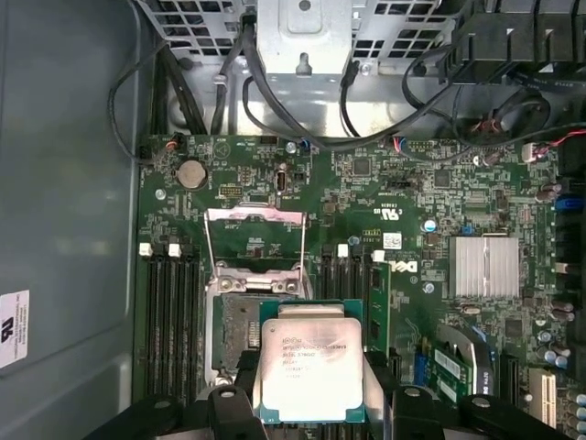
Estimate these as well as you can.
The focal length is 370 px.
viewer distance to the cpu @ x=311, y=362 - 15 cm
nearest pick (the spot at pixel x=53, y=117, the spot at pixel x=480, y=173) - the spot at pixel x=53, y=117
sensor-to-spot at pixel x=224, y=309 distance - 26 cm
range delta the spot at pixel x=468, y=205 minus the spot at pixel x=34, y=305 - 10 cm
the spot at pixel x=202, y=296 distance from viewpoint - 26 cm
